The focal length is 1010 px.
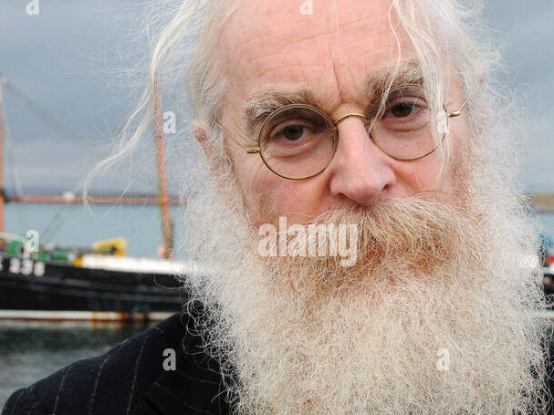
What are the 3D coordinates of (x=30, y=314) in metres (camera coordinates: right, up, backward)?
(-10.41, -4.52, -42.62)

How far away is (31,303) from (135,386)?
4189 centimetres

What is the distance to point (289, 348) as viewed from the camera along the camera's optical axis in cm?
235

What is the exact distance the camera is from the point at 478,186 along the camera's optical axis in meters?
2.54

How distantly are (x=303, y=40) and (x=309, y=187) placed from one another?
1.04ft

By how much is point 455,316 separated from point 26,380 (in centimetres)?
2807

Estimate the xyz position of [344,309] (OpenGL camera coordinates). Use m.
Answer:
(0.16, -0.24, -2.33)

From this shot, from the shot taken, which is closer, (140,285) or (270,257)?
(270,257)

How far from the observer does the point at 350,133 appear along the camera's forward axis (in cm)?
215

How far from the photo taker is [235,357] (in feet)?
7.91

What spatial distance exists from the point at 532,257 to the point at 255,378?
89 cm

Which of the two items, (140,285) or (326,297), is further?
(140,285)

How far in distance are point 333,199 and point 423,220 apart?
0.23 m

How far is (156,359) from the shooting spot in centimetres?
230

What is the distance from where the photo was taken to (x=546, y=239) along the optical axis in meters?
3.39

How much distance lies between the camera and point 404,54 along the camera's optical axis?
87.9 inches

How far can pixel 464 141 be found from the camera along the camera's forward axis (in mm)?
2415

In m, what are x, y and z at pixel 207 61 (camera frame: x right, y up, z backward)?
(-0.16, 0.35, -2.44)

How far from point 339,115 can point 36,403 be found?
90 cm

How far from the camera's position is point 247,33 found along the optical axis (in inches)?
90.4

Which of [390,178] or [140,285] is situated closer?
[390,178]
